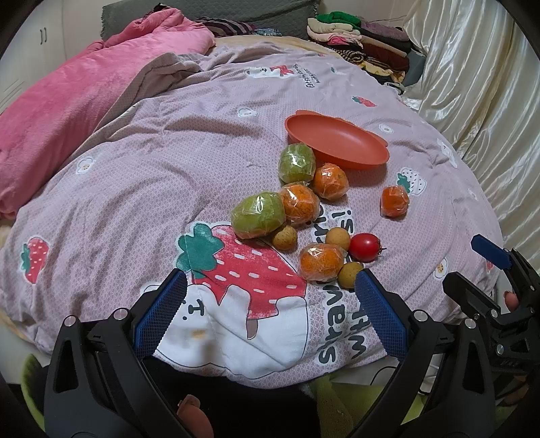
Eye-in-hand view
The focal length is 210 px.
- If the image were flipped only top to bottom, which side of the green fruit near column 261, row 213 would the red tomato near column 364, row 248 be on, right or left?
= right
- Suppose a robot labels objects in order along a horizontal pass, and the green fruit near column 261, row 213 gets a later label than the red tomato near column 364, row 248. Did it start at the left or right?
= right
